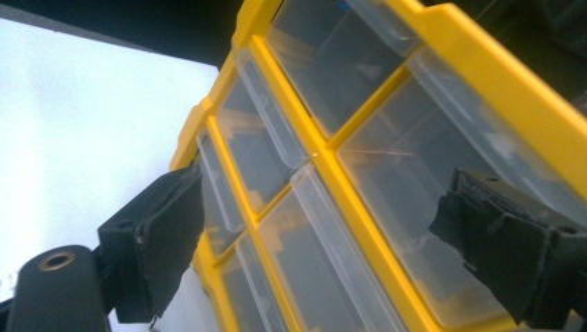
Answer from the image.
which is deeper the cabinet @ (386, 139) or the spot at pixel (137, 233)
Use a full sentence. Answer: Of the cabinet @ (386, 139) and the spot at pixel (137, 233), the camera is farther from the cabinet @ (386, 139).
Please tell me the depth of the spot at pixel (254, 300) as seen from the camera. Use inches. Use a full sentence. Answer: Relative to the camera, the spot at pixel (254, 300) sits at a depth of 10.1 inches.
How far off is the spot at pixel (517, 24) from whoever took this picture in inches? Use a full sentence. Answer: The distance between the lens and the spot at pixel (517, 24) is 76.7 inches.
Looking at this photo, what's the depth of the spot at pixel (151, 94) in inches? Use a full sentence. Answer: Relative to the camera, the spot at pixel (151, 94) sits at a depth of 17.2 inches.
